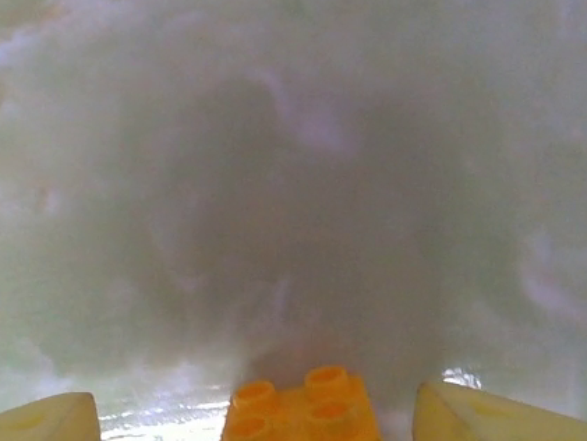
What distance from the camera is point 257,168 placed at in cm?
12.2

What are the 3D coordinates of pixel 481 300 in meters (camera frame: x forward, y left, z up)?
(0.125, -0.042, -0.018)

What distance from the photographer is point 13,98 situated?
11.9 centimetres

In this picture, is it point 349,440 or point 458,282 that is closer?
point 349,440

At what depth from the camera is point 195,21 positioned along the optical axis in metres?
0.118

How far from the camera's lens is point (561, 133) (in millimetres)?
121

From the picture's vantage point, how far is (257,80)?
0.119 m

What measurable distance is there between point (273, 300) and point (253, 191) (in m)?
0.025

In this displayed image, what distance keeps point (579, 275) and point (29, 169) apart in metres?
0.126

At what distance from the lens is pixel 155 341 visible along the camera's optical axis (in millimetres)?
126

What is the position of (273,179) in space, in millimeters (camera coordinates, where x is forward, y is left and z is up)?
(122, 5, 9)

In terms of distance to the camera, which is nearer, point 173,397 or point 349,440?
point 349,440

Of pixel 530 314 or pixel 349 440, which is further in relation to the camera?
pixel 530 314

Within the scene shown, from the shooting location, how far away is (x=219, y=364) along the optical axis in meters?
0.127

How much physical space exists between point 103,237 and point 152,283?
16 mm

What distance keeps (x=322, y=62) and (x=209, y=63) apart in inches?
0.98

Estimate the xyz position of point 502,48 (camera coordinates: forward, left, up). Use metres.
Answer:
(0.119, -0.045, 0.037)

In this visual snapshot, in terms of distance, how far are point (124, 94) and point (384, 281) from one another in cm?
7.2

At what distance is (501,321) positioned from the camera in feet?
0.413

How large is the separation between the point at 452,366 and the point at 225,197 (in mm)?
64

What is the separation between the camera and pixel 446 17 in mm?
118
